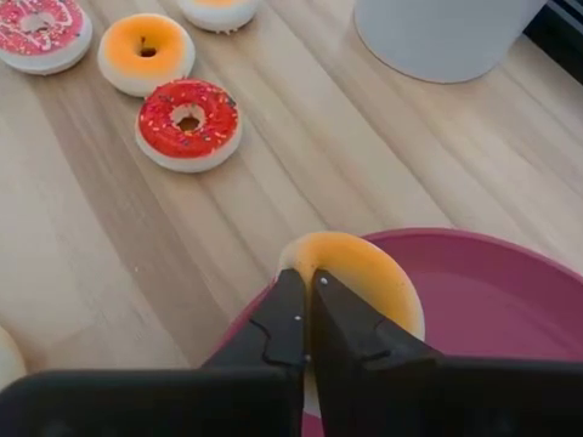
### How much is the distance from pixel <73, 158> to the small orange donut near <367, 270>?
About 15.2 centimeters

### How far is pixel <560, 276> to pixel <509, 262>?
About 1.9 centimeters

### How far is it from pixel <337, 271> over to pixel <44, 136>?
About 16.3 centimeters

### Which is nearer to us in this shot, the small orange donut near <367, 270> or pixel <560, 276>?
The small orange donut near <367, 270>

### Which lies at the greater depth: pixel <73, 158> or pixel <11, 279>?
Pixel <73, 158>

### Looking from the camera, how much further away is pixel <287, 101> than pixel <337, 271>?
About 9.9 centimeters

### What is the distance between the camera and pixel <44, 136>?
About 18.7 centimeters

